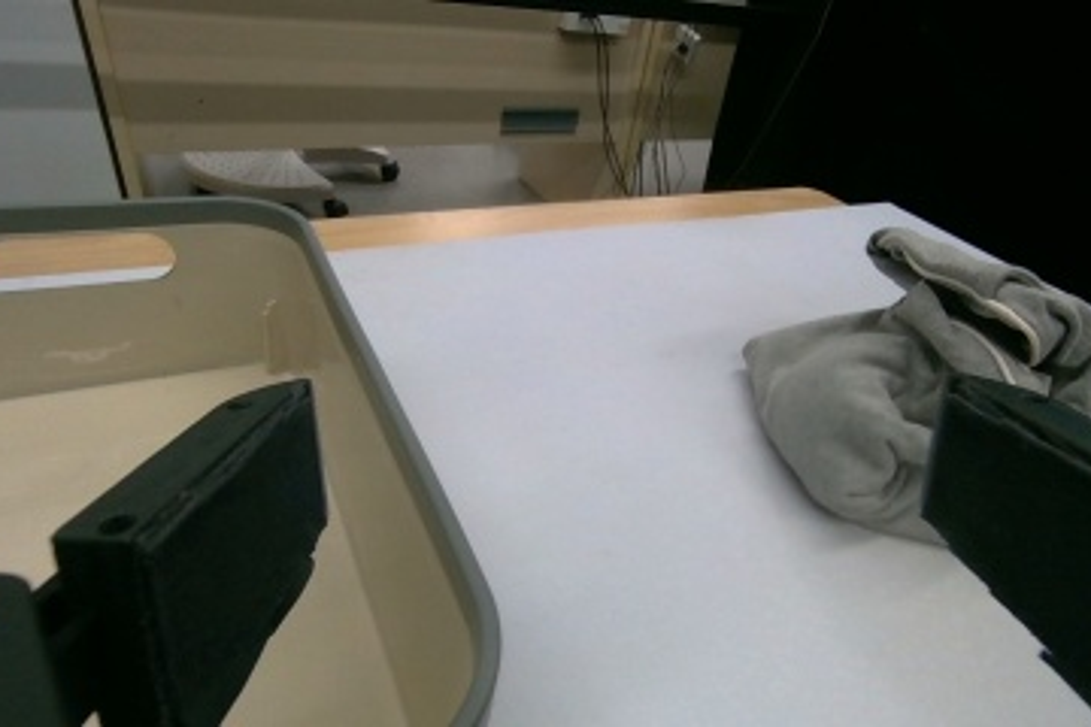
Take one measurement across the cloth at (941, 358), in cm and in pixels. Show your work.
Physical size ≈ 13.0 cm
Endpoints: (801, 484), (1036, 274)
Size in the image = √((1036 − 801)² + (484 − 274)²) = 315 px
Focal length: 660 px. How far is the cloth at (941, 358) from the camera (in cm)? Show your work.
Distance from the camera = focal length × physical size ÷ size in the image = 660 × 13.0 ÷ 315 = 27.2 cm
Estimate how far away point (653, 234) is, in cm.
54.8
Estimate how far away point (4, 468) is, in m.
0.260
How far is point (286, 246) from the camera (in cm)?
29.4
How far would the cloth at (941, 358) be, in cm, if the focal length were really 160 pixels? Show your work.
Distance from the camera = focal length × physical size ÷ size in the image = 160 × 13.0 ÷ 315 = 6.6 cm
